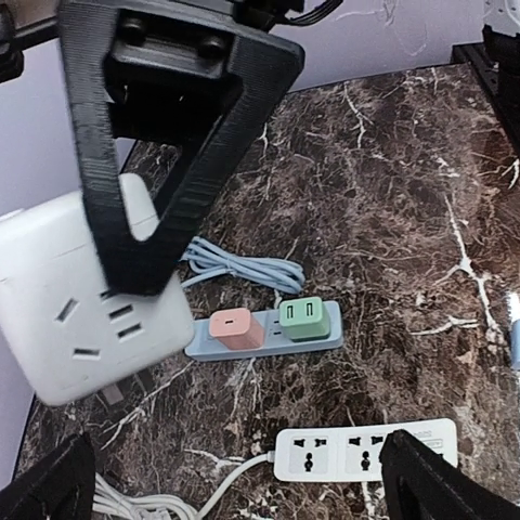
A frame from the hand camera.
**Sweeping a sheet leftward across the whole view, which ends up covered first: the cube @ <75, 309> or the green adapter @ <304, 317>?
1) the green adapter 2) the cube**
1) the green adapter

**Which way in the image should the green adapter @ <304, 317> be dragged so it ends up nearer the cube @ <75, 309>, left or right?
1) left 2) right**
1) left

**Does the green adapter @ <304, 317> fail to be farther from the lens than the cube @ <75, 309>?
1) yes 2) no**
2) no

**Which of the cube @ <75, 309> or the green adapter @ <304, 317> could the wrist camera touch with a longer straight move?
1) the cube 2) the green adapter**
2) the green adapter

